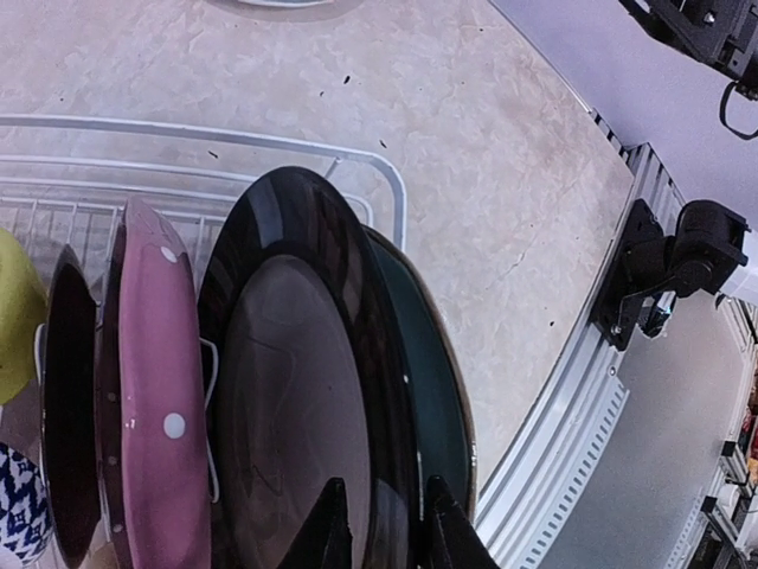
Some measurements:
[request] Is the black plate @ (69, 465) left or right of the robot hand?
[reply] Left.
[request] For alignment with the pink plate @ (164, 459), would you move the gripper left or right?
[reply] Left.
[request] What's the along-axis gap between the gripper tips and the black plate @ (69, 465)?
[reply] 0.7 cm.
[request] Gripper-frame vertical error to the black plate @ (69, 465)?
[reply] Down by 1.6 cm.
